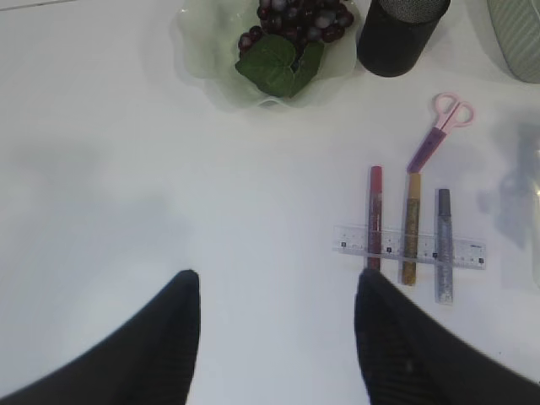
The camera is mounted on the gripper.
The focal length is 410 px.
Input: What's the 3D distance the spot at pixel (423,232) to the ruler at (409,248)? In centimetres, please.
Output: 2.9 cm
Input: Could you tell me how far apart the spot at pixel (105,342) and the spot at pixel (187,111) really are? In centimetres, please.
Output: 46.7 cm
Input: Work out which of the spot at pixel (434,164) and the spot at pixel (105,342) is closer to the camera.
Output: The spot at pixel (105,342)
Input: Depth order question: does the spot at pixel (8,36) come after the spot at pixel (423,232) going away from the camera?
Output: Yep
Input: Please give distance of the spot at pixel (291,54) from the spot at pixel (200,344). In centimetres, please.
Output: 33.4 cm
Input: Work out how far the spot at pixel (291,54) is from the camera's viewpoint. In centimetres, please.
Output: 47.2 cm
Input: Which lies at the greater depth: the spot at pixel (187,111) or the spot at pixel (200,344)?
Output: The spot at pixel (187,111)
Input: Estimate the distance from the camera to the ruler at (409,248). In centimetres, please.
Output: 46.2 cm
